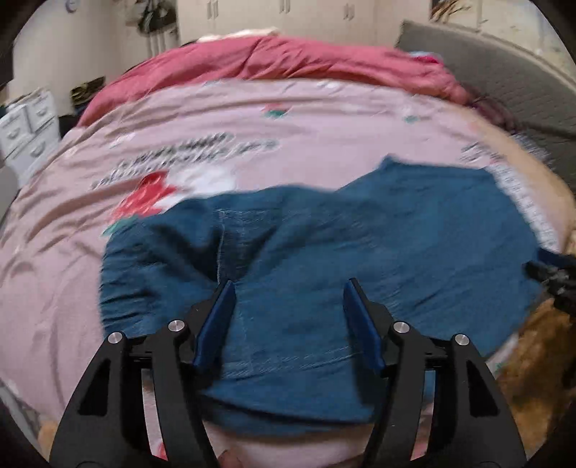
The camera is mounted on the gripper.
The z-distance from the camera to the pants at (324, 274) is thirteen centimetres.
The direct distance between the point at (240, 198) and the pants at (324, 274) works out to eight centimetres.
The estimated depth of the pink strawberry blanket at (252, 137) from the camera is twenty-nine centimetres.
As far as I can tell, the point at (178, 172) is twenty-four centimetres from the camera.
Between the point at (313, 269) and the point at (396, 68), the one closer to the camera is the point at (313, 269).
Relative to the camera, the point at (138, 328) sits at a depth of eight centimetres.
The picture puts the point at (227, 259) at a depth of twelve centimetres.
